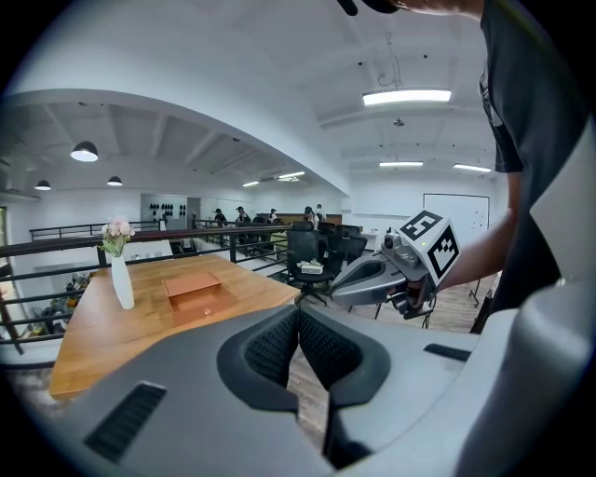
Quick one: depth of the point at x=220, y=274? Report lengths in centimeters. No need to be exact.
It's about 86 centimeters away.
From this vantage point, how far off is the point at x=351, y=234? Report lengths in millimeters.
1813 millimeters or so.
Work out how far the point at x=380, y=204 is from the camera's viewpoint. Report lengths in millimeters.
I'd estimate 4919 millimeters.
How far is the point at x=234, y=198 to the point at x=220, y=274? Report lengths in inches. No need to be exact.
264 inches or so.
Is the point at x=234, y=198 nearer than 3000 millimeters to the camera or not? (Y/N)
N
